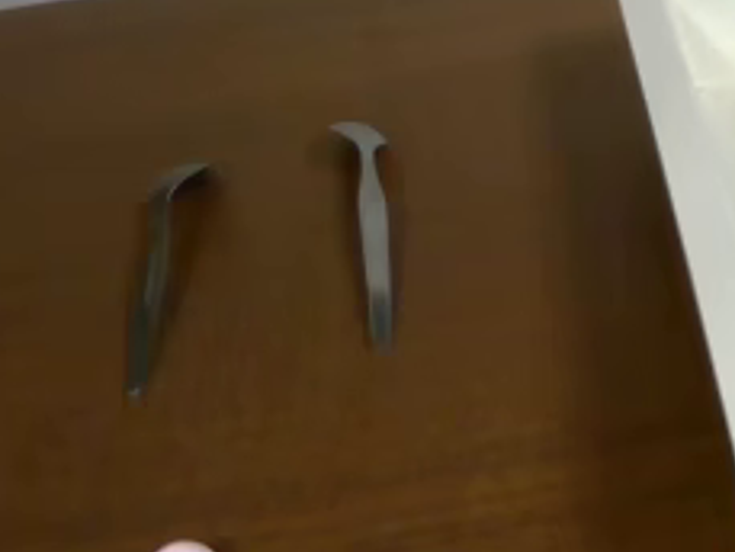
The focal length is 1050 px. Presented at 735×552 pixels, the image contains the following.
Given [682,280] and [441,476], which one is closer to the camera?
[441,476]

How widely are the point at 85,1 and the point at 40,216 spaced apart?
8.40 inches

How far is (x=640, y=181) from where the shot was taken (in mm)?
382

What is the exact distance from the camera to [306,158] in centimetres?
44.4

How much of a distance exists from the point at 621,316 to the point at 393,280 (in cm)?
8.3

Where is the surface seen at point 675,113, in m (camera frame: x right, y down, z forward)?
(0.098, -0.052, 0.321)

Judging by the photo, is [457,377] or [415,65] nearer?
[457,377]

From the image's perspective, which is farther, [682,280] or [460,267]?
[460,267]

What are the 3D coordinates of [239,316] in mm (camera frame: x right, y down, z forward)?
(-43, 14, 377)

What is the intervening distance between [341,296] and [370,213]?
0.044 meters

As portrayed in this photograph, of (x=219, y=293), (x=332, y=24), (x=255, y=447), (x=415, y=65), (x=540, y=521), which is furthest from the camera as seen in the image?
(x=332, y=24)

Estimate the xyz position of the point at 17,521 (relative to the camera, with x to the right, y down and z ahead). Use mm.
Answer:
(-100, 72, 330)

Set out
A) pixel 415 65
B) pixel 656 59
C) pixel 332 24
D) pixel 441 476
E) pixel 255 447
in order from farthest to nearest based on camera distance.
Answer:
pixel 332 24
pixel 415 65
pixel 656 59
pixel 255 447
pixel 441 476

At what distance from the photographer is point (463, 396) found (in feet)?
1.056

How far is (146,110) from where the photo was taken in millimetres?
506

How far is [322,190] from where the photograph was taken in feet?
1.387

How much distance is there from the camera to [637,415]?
0.299m

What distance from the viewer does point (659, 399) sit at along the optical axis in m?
0.302

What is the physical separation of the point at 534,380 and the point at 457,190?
107 mm

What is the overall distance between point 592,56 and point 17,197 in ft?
0.833

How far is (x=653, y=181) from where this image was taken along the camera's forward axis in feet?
1.246

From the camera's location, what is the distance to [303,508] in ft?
1.002

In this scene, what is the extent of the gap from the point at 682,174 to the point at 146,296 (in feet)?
0.655
